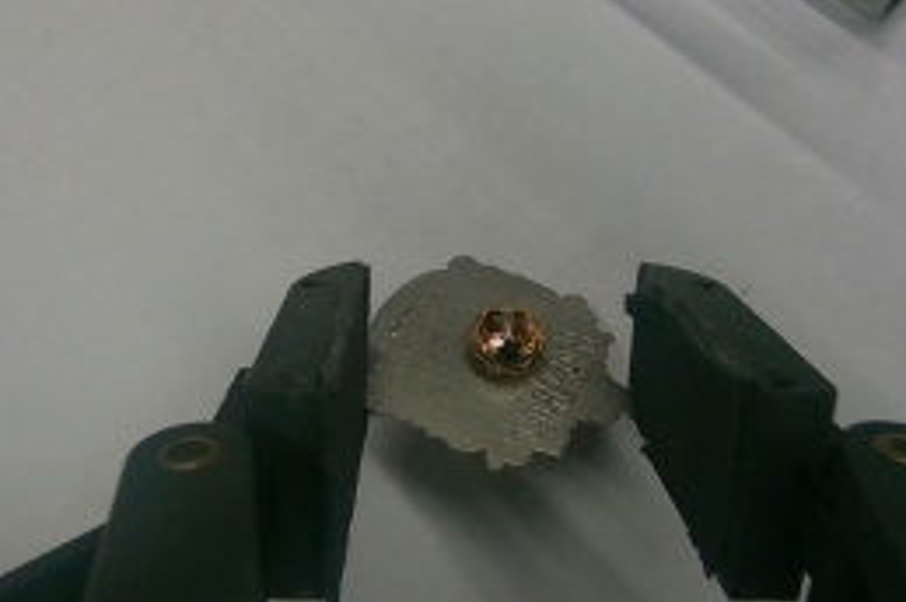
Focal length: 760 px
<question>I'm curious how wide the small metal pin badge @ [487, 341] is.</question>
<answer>2.2cm.</answer>
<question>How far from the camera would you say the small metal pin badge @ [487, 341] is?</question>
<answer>9.3cm.</answer>
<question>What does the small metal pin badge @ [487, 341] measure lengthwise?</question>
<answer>3.2cm.</answer>
